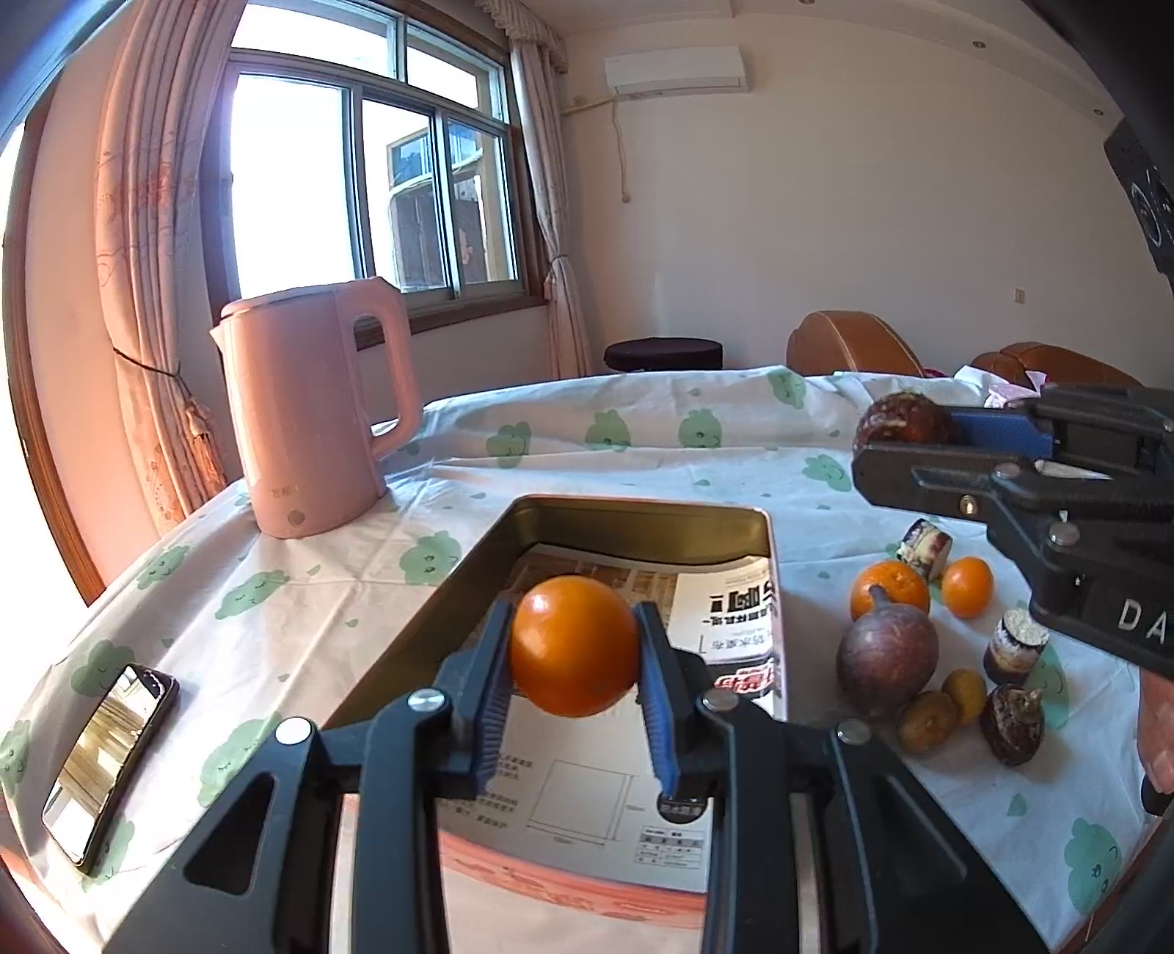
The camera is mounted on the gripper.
If a point cloud filter discards everything nearer than a cutoff distance, which of the pink kettle or the brown round fruit at <886, 660> could survive while the other is cut?
The pink kettle
If I push the brown round fruit at <886, 660> from its left side, will it move toward the centre or away from the centre of the photo?
Away from the centre
To avoid crossing, the arm entering from the image's right edge should take which object, the pink kettle or the brown round fruit at <886, 660>?
The brown round fruit
Using the usual image convention with the origin at the top-left corner, which has a smaller row index: the brown round fruit at <886, 660> or the pink kettle?
The pink kettle
When pixel columns are numbered from the right, which object has the smaller column index, the pink kettle or the orange at <572, 641>?
The orange
